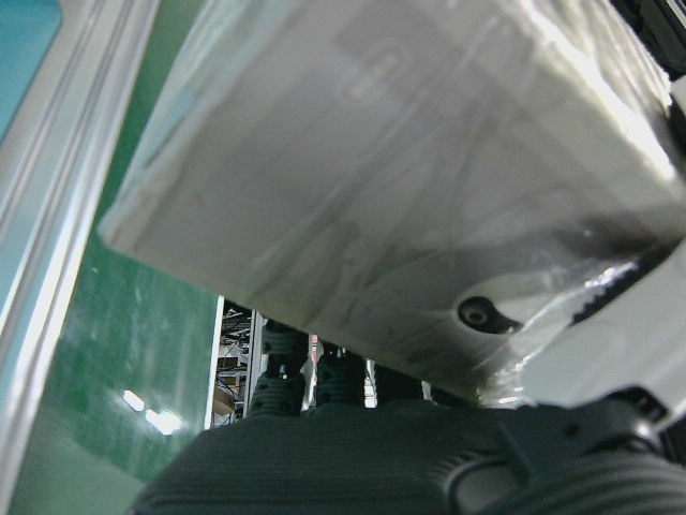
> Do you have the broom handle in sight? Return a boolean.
False
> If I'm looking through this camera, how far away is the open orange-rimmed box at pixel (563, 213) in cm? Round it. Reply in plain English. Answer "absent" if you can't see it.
absent
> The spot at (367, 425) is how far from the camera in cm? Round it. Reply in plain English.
Depth: 10 cm.
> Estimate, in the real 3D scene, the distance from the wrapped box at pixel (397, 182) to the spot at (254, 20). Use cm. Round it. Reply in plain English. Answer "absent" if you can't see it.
Estimated: 3 cm.
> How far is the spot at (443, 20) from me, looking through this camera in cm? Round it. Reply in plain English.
The depth is 7 cm.
